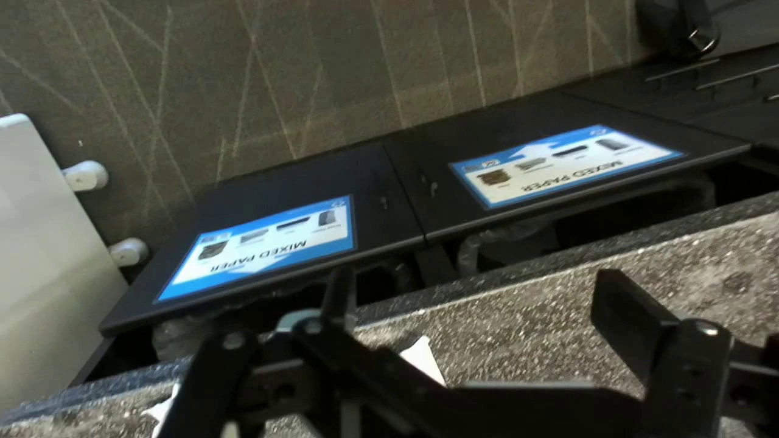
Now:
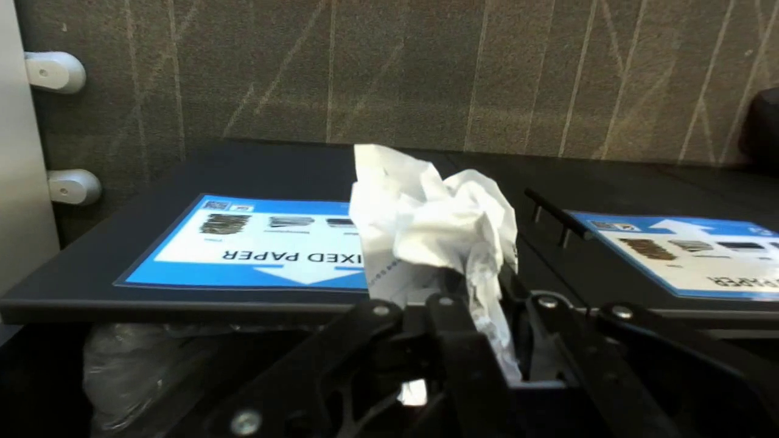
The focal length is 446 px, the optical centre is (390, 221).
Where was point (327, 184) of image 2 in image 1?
[280, 199]
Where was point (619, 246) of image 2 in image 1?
[473, 182]
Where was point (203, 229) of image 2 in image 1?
[200, 257]
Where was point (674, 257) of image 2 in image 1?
[509, 178]
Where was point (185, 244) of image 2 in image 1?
[190, 270]
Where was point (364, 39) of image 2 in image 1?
[292, 72]
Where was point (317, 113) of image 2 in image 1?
[279, 140]
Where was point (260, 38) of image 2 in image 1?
[216, 100]
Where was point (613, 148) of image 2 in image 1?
[527, 83]
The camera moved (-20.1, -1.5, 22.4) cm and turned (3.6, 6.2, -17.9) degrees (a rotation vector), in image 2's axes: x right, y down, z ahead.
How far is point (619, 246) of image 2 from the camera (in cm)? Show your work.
Same point in image 1: (473, 182)
Lens distortion: small
Without the rotation = (473, 182) rotated by (-3.6, -6.2, 17.9) degrees = (428, 230)
Parallax in x = 428 − 619 = -191 px
Pixels from centre = 428 − 390 = 38 px
Depth = (focal length × move right − pixels from centre × move ahead) / parallax = (446 × (-20.1) − 38 × 22.4) / (-191) = (-8964.6 − 851.2) / (-191) = -9815.8 / (-191) = 51.4 cm
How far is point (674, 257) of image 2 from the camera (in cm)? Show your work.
Same point in image 1: (509, 178)
Lens distortion: small
Without the rotation = (509, 178) rotated by (-3.6, -6.2, 17.9) degrees = (462, 237)
Parallax in x = 462 − 674 = -212 px
Pixels from centre = 462 − 390 = 72 px
Depth = (focal length × move right − pixels from centre × move ahead) / parallax = (446 × (-20.1) − 72 × 22.4) / (-212) = (-8964.6 − 1612.8) / (-212) = -10577.4 / (-212) = 49.9 cm
